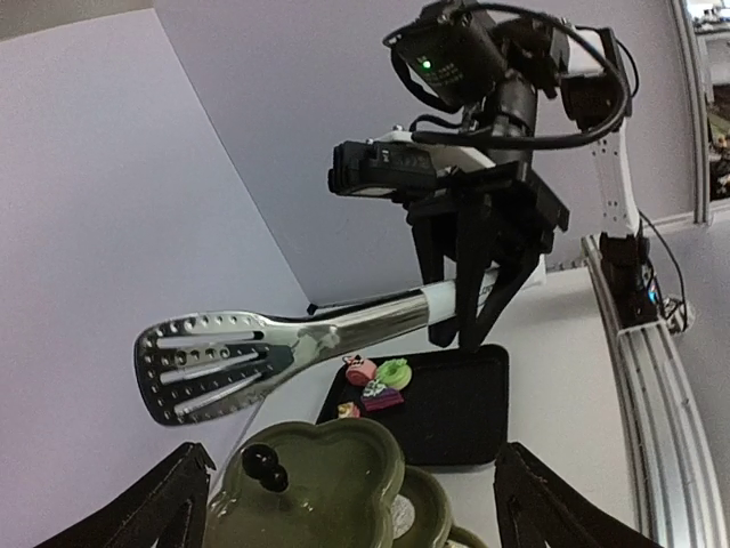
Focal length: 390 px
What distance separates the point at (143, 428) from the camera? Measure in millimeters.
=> around 574 millimeters
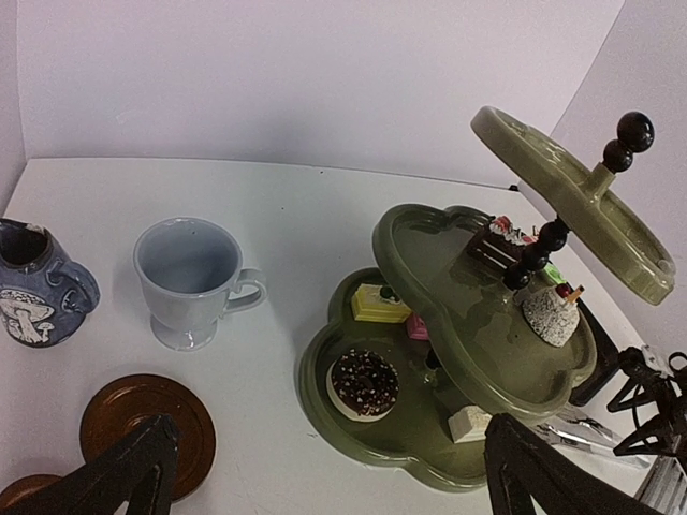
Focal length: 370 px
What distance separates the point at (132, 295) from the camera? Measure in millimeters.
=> around 328 millimeters
